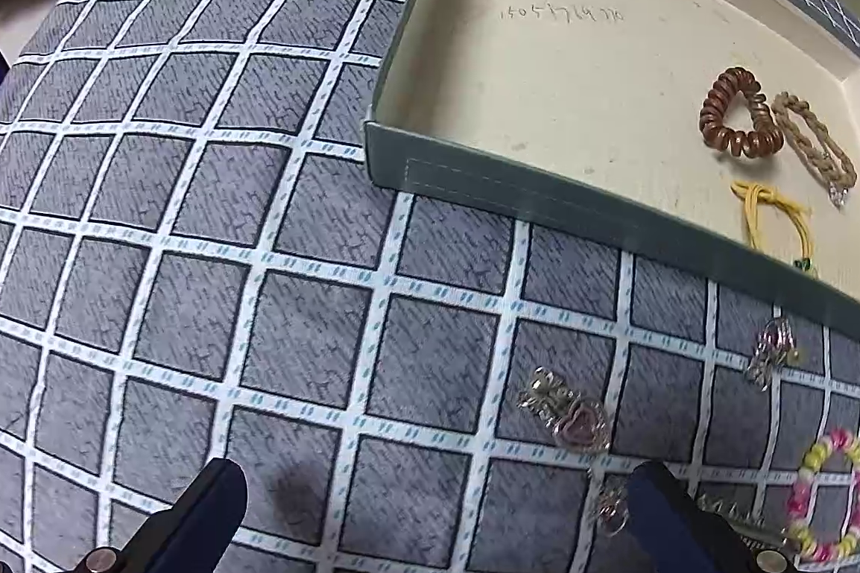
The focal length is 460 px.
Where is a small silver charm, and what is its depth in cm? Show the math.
Pixel: (577, 421)
Opposite edges: (553, 436), (581, 394)
Apparent size = √((581 − 553)² + (436 − 394)²) = 50 px
Real size ≈ 1.6 cm
Depth = focal length × real size / apparent size = 460 × 1.6 / 50 = 14.7 cm
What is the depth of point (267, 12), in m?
0.155
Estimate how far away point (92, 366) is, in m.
0.125
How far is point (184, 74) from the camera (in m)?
0.146
